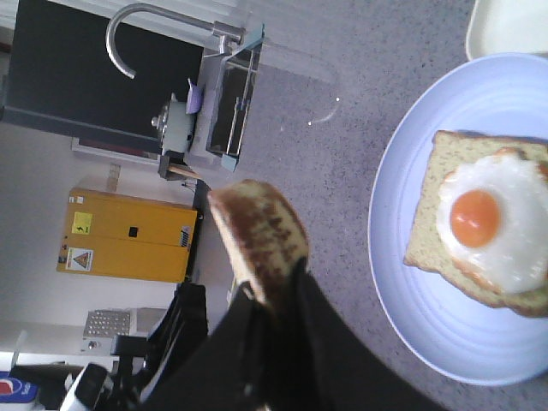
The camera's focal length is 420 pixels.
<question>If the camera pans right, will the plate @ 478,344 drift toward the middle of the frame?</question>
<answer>yes</answer>
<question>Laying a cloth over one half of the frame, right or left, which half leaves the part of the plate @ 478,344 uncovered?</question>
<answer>left</answer>
